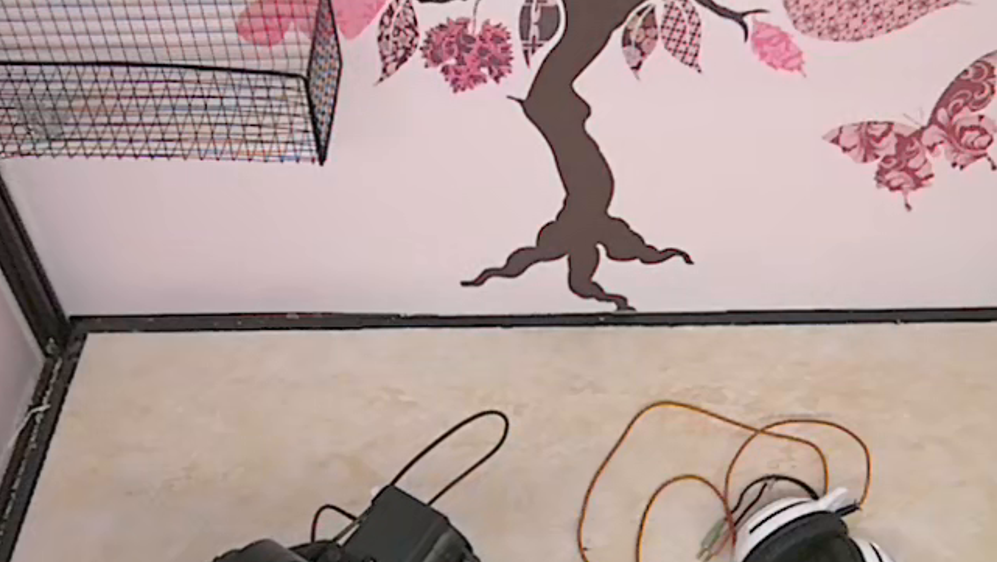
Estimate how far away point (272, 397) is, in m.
1.17
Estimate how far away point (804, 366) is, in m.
1.19
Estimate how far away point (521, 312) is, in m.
1.26
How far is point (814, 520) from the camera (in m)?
0.97
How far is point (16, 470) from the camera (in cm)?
117.2
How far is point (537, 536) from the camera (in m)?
1.07
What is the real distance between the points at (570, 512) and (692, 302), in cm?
31.7
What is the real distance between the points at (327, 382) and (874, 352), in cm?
58.4
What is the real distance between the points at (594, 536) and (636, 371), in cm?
22.4
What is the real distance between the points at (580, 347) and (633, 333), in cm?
6.4
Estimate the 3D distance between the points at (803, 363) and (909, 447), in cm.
14.4
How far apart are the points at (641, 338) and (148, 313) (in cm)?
55.4
